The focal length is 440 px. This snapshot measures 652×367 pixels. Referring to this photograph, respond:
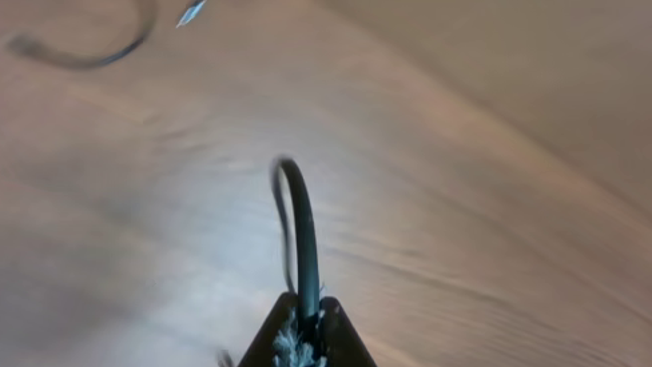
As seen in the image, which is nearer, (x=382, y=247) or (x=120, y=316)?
(x=120, y=316)

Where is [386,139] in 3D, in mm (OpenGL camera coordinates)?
(82, 60, -586)

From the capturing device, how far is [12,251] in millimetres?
409

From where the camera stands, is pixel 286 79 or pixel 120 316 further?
pixel 286 79

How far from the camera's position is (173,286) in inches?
18.12

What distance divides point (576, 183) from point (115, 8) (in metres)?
0.714

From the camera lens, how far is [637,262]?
29.09 inches

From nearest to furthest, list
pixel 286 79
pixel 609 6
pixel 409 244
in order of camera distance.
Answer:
1. pixel 609 6
2. pixel 286 79
3. pixel 409 244

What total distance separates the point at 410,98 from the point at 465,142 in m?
0.107

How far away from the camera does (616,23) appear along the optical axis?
17.84 inches

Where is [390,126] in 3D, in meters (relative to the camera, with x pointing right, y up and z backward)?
(0.088, 0.079, -0.591)

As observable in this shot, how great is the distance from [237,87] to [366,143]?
0.596 feet

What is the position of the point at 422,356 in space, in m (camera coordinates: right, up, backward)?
(0.122, -0.220, -0.562)

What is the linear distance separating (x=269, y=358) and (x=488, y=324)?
61.1 cm

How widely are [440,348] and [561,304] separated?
0.739 feet

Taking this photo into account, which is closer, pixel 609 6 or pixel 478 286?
pixel 609 6

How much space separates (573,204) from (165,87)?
636 millimetres

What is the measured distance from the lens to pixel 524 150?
0.678m

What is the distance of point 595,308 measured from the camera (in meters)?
0.686

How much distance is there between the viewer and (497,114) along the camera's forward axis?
2.183 ft

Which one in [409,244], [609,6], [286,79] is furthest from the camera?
[409,244]

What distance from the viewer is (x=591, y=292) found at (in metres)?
0.688

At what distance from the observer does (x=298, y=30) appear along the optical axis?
55.8cm
